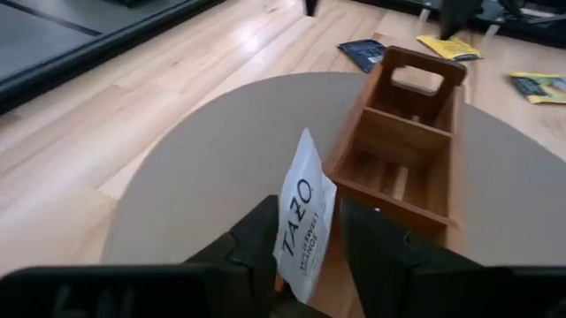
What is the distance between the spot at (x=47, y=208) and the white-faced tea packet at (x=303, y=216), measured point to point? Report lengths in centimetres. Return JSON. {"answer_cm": 18.8}
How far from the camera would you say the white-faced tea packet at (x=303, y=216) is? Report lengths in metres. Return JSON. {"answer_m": 0.104}
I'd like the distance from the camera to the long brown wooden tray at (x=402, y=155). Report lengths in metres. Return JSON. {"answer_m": 0.218}
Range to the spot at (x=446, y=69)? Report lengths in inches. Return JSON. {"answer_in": 9.5}
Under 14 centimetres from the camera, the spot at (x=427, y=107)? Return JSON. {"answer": false}
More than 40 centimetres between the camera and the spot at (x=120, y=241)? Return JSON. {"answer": false}
